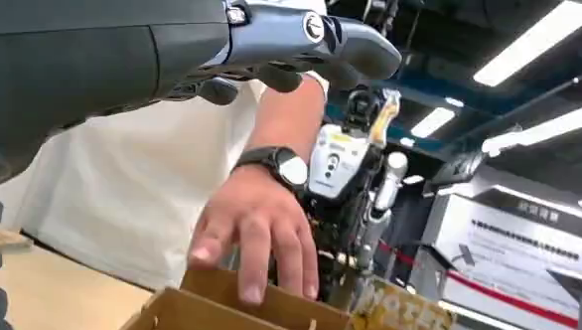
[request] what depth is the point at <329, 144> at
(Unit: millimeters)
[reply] 2052mm
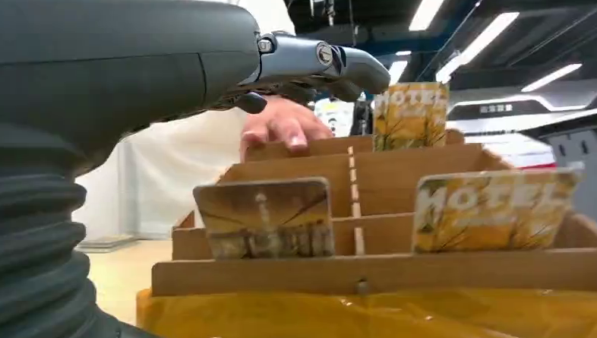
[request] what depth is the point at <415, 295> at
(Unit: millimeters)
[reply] 122mm
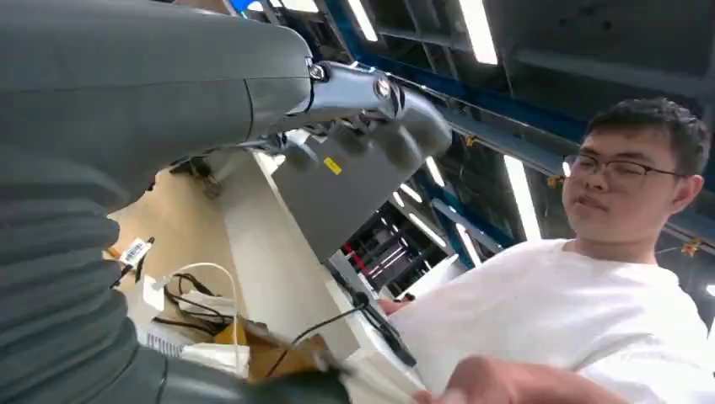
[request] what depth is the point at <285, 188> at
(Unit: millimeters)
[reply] 642mm
